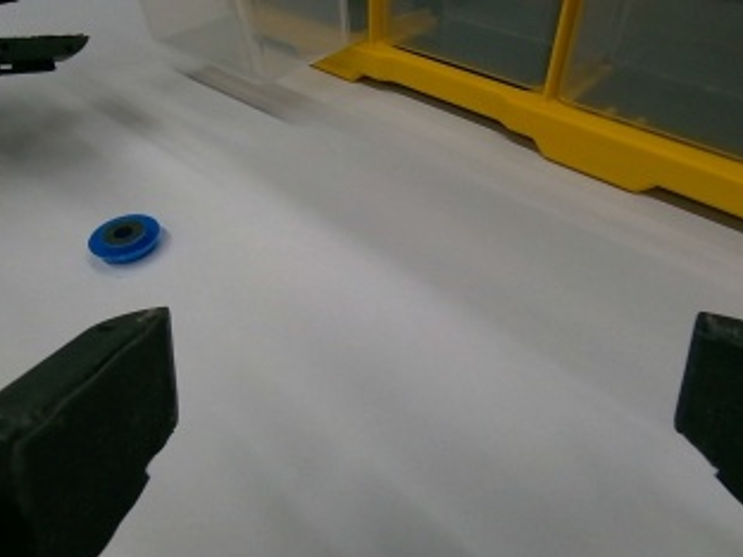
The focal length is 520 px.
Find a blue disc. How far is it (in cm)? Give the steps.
Position in the image: (127, 236)
Opposite edges: (92, 250), (157, 228)
Apparent size = √((157 - 92)² + (250 - 228)²) = 69 px
Real size ≈ 2.7 cm
Depth = focal length · real size / apparent size = 520 · 2.7 / 69 = 20.3 cm
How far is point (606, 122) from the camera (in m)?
0.245
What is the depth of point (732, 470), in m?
0.079
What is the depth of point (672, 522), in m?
0.140
